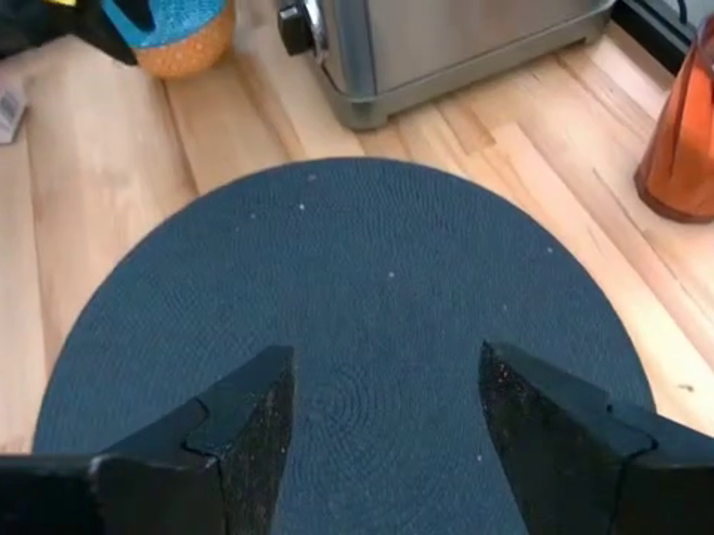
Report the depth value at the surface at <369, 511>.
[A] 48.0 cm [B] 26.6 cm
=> [B]
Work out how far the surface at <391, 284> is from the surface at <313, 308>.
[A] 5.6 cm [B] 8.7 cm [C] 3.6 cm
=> [A]
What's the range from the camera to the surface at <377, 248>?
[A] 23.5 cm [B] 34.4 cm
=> [B]
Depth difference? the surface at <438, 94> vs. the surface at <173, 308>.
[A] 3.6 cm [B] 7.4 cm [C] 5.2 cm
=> [C]
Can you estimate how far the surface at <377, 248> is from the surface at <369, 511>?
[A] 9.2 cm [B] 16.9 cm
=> [B]
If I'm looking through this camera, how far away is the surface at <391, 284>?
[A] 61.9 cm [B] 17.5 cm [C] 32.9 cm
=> [C]
